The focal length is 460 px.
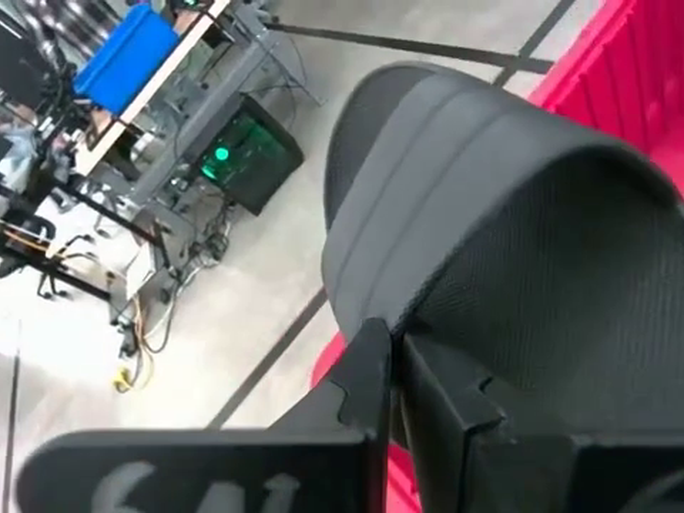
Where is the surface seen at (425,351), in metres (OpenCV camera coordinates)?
(0.015, 0.017, 0.084)

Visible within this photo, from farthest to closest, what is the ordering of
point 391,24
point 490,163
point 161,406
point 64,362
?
point 64,362, point 391,24, point 161,406, point 490,163

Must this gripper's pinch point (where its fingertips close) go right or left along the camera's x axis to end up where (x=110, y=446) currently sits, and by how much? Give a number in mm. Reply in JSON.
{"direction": "left", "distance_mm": 31}

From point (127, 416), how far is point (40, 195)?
126.8cm

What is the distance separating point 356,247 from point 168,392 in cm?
258.2

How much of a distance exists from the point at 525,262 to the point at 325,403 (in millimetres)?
92

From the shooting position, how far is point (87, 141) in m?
2.37

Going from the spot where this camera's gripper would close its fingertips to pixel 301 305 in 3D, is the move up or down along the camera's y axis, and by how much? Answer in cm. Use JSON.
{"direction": "down", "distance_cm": 20.9}

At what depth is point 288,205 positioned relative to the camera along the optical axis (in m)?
2.63

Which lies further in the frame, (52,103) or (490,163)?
(52,103)

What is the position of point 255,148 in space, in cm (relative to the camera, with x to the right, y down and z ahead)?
(-47.9, -60.1, 260.2)

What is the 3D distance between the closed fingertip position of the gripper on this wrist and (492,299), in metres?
0.04

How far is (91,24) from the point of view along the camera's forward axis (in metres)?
2.17

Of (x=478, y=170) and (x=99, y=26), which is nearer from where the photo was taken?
(x=478, y=170)

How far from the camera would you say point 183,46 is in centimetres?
226.3

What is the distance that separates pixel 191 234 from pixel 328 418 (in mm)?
3089

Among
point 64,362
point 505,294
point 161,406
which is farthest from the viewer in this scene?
point 64,362

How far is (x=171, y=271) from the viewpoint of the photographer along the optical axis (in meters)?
2.95

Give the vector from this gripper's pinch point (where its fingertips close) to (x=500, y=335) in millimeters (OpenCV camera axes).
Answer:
(33, 3, 26)

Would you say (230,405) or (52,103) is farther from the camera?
(52,103)

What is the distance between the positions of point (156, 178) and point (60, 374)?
1655 millimetres

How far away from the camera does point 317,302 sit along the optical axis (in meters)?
2.08

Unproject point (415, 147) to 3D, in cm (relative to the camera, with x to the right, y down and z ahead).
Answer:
(1.8, -2.7, 11.5)

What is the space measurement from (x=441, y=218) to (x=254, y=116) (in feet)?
8.45

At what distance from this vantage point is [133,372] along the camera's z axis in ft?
8.90

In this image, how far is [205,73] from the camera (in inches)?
109.47

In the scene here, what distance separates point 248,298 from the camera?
8.003ft
